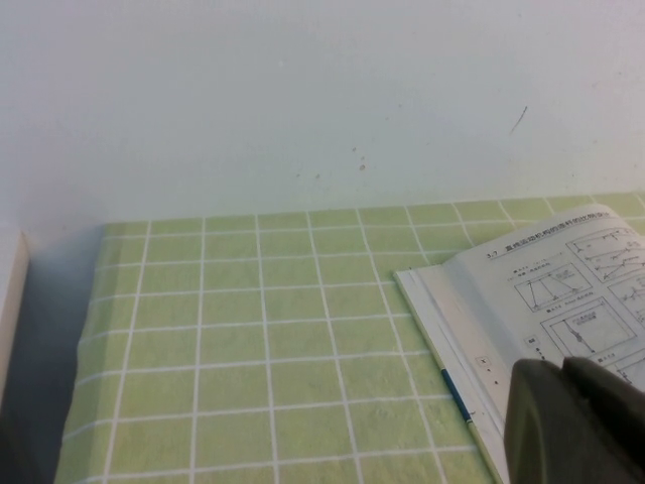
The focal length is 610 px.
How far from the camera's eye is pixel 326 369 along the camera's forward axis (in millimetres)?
427

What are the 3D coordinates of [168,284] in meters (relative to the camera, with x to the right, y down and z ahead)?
(-0.123, 0.030, 0.499)

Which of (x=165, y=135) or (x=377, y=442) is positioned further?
(x=165, y=135)

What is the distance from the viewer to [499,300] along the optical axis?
1.564ft

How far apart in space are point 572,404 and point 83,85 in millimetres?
486

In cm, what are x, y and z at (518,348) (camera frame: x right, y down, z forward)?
(14.2, 7.1, 43.8)

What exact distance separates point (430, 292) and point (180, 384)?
0.684ft

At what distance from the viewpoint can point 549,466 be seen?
0.077 m

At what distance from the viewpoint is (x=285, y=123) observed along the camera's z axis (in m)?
0.538

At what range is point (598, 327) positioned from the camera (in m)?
0.449

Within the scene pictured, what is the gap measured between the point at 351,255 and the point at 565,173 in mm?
244

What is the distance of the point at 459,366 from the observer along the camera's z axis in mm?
428

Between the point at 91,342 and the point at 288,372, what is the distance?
149mm

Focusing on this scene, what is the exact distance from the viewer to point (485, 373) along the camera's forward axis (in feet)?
1.383

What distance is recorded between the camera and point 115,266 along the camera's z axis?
1.703 ft

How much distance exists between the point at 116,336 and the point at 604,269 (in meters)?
0.382

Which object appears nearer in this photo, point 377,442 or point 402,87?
point 377,442

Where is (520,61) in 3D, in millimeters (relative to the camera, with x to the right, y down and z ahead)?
(175, -163, 532)

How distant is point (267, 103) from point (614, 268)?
315mm

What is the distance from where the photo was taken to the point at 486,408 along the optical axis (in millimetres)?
398
